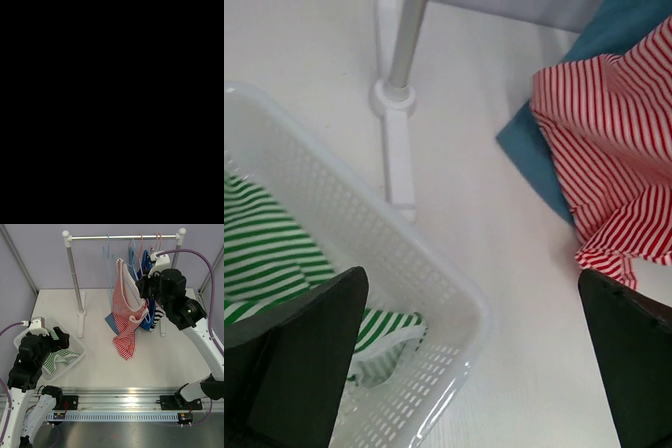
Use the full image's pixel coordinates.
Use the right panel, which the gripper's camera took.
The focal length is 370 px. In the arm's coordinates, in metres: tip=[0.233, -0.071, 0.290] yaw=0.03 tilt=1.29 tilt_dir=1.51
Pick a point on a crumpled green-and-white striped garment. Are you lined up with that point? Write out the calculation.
Crumpled green-and-white striped garment: at (236, 253)
Going straight down, the gripper lands at: (402, 336)
Error right in the image ≈ -0.150 m
Error up in the image ≈ 0.060 m
Image right, in the arm's axes = (cos(yaw), sin(yaw)) = (cos(0.03), sin(0.03)) = (1.000, 0.030)
Image up, in the arm's axes = (-sin(yaw), cos(yaw)) = (-0.030, 1.000)
Move = error right × image right + error up × image up = -0.150 × (1.000, 0.030) + 0.060 × (-0.030, 1.000) = (-0.152, 0.056) m
New position = tip + move = (0.233, -0.071) + (-0.152, 0.056) = (0.081, -0.015) m
Distance to move = √((-0.152)² + 0.056²) = 0.162 m
Lined up (within 0.02 m)? 0.162 ≥ 0.02, so no
